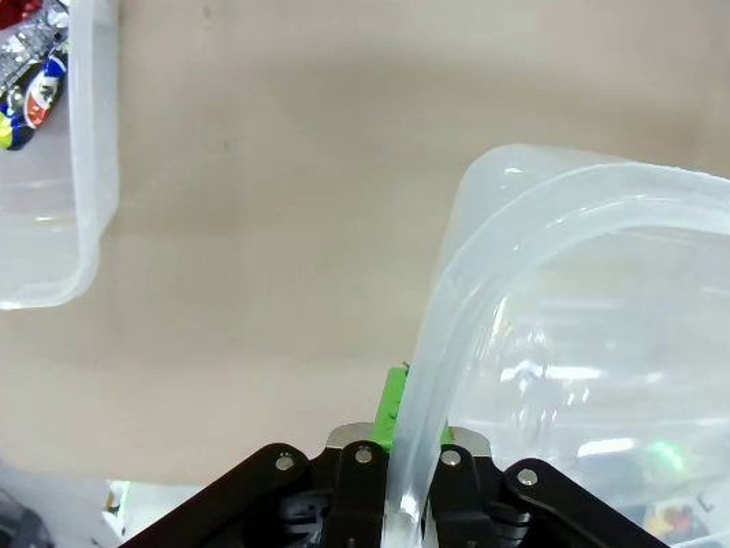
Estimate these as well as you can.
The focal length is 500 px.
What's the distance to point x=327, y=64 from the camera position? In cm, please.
30.1
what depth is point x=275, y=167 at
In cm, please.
32.8
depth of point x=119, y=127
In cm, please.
30.5
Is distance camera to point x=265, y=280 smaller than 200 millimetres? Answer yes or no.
No
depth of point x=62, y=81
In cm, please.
26.3
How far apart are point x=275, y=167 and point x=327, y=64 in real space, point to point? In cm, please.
7.7
